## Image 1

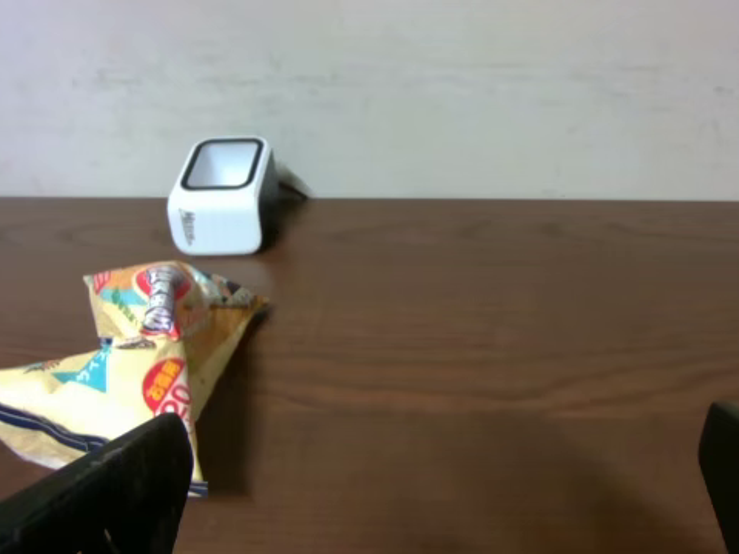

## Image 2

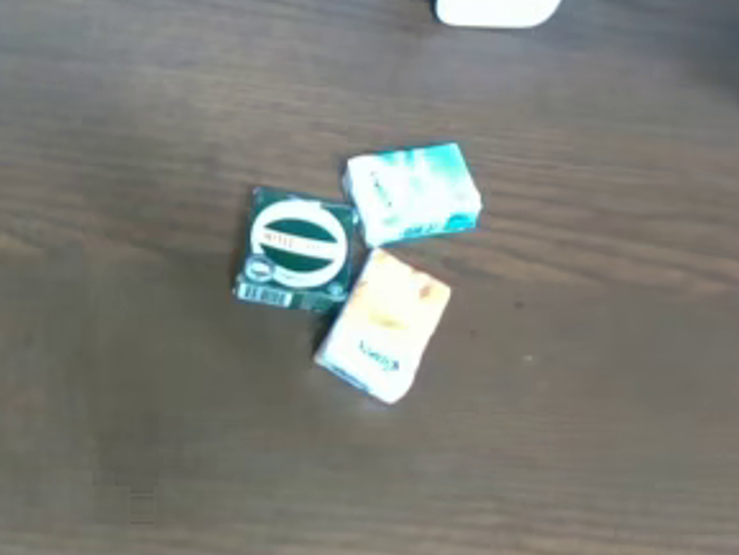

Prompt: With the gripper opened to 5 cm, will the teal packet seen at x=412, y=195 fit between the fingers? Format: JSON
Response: {"estimate": false}

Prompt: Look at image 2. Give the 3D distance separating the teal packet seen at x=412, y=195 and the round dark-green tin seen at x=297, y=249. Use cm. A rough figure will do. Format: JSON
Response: {"estimate_cm": 8}

